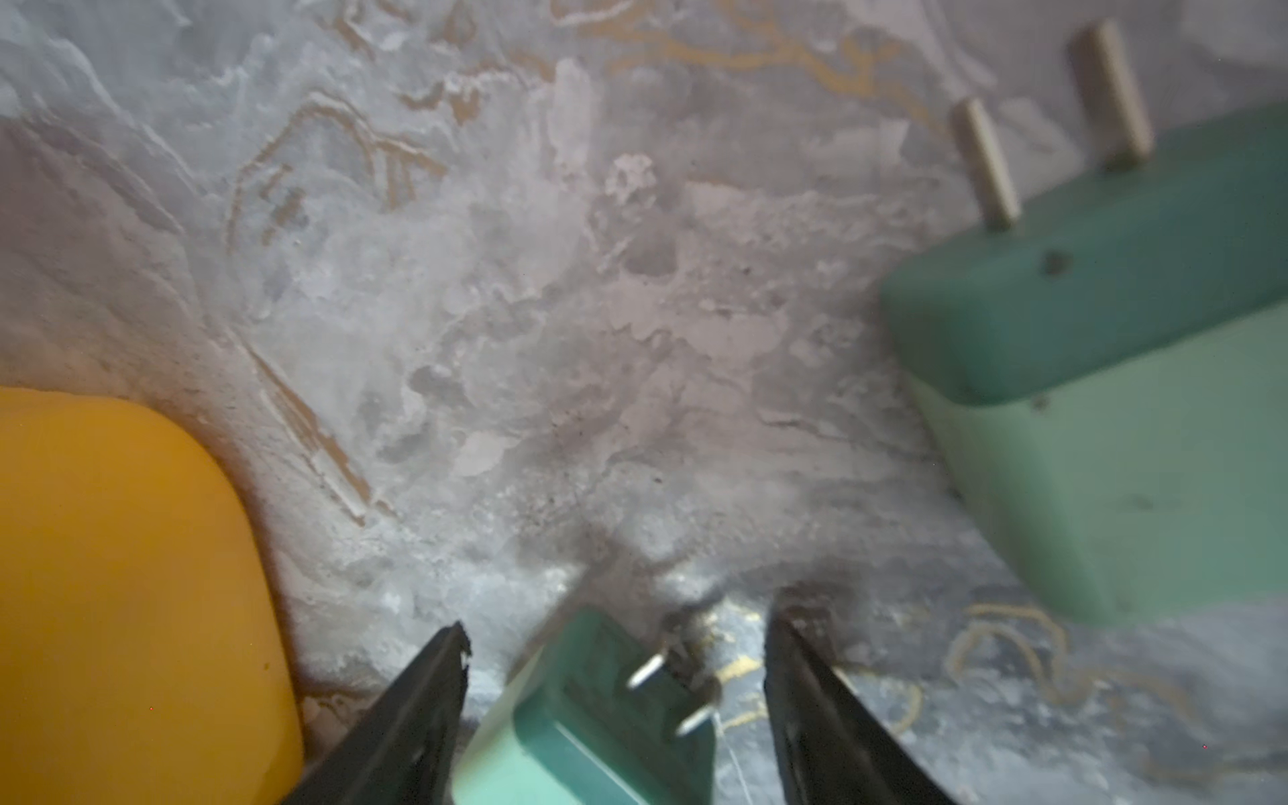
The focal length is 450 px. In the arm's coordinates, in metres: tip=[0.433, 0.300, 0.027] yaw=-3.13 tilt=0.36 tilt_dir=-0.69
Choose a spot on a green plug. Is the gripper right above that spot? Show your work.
Green plug: pixel (586, 724)
Where the gripper would land: (624, 654)
Error right in the image ≈ -0.002 m
Error up in the image ≈ -0.001 m
Image right, in the arm's axes = (cos(yaw), sin(yaw)) = (cos(-3.13), sin(-3.13)) = (-1.000, -0.012)
Image up, in the arm's axes = (-sin(yaw), cos(yaw)) = (0.012, -1.000)
Move = error right × image right + error up × image up = -0.002 × (-1.000, -0.012) + (-0.001) × (0.012, -1.000) = (0.002, 0.001) m
Goal = tip + move = (0.433, 0.300) + (0.002, 0.001) = (0.435, 0.301) m
Length of the move = √(0.002² + 0.001²) = 0.002 m
Lined up (within 0.02 m)? 0.002 < 0.02, so yes
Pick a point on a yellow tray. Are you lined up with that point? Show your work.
Yellow tray: pixel (118, 592)
Where the gripper would land: (624, 654)
Error right in the image ≈ -0.102 m
Error up in the image ≈ 0.011 m
Image right, in the arm's axes = (cos(yaw), sin(yaw)) = (cos(-3.13), sin(-3.13)) = (-1.000, -0.012)
Image up, in the arm's axes = (-sin(yaw), cos(yaw)) = (0.012, -1.000)
Move = error right × image right + error up × image up = -0.102 × (-1.000, -0.012) + 0.011 × (0.012, -1.000) = (0.102, -0.010) m
Goal = tip + move = (0.433, 0.300) + (0.102, -0.010) = (0.535, 0.290) m
Length of the move = √(0.102² + (-0.010)²) = 0.102 m
Lined up (within 0.02 m)? 0.102 ≥ 0.02, so no
